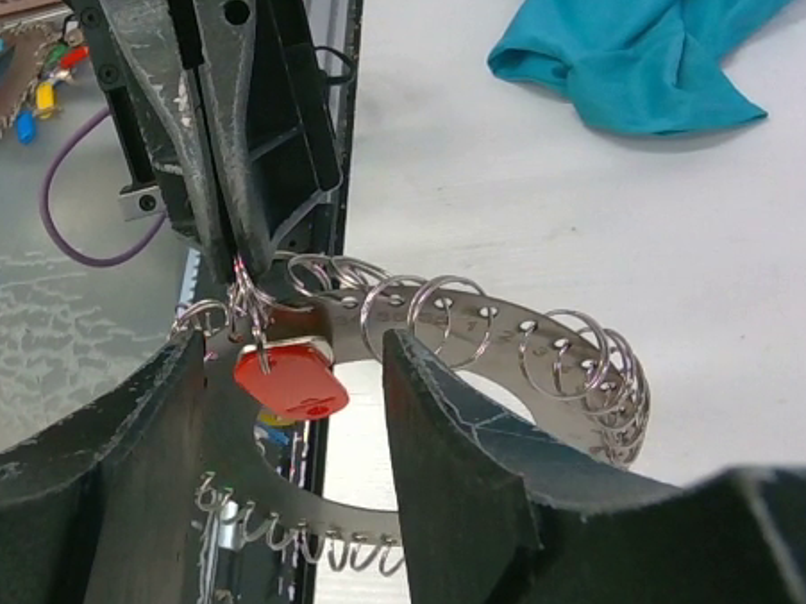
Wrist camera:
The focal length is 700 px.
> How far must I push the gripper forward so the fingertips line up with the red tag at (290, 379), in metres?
0.006 m
